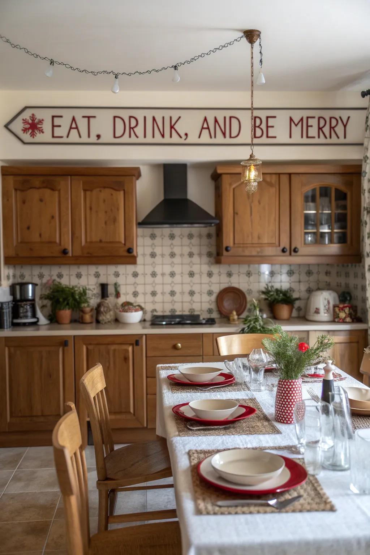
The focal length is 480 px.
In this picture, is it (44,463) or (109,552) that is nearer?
(109,552)

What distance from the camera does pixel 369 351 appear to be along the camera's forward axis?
7.57 feet

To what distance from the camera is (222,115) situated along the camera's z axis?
377 cm

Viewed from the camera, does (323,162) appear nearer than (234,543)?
No

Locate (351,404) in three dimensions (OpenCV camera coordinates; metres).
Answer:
(0.61, 0.47, 1.78)

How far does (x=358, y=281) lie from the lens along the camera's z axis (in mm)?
3961

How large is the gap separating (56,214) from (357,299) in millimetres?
2510

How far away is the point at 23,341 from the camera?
3.55m

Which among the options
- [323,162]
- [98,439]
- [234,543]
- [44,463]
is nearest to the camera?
[234,543]

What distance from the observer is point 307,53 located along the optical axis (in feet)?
10.1

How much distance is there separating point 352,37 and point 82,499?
9.34 ft

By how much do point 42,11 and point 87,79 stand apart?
941 mm

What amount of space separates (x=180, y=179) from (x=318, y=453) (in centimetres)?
297

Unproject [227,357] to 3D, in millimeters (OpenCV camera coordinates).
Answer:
(239, 454, 2740)

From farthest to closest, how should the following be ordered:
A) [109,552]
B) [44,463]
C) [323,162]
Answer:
[323,162], [44,463], [109,552]

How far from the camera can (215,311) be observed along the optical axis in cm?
421

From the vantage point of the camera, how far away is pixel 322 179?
3820 mm

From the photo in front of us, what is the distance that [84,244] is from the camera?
3.73 meters

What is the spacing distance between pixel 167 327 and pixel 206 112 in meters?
1.70

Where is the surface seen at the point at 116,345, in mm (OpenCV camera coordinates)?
(-508, 511, 3602)

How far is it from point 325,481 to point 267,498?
20 centimetres

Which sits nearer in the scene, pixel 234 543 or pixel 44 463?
pixel 234 543

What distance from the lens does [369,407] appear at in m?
1.75
